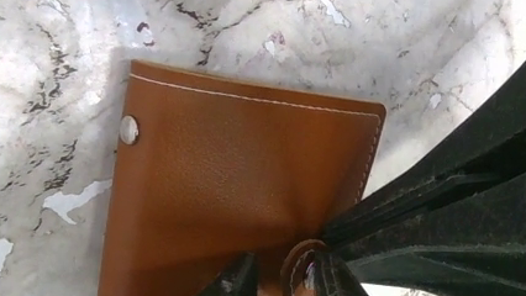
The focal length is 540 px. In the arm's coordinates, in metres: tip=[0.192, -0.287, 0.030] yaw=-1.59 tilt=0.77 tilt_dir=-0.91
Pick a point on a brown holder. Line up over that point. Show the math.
Brown holder: pixel (245, 159)
Spot straight below the gripper: (278, 260)
Offset right in the image ≈ -0.009 m
Offset up in the image ≈ 0.032 m
Image right, in the arm's axes = (cos(yaw), sin(yaw)) = (cos(-1.59), sin(-1.59)) = (-0.019, -1.000)
Image up, in the arm's axes = (-sin(yaw), cos(yaw)) = (1.000, -0.019)
Move = offset right * image right + offset up * image up = -0.009 * (-0.019, -1.000) + 0.032 * (1.000, -0.019) = (0.032, 0.008) m
New position = tip + move = (0.192, -0.287) + (0.032, 0.008) = (0.224, -0.279) m
Distance to move = sqrt(0.032^2 + 0.008^2) = 0.033 m
Lined up to begin with (within 0.02 m)? 0.033 >= 0.02, so no
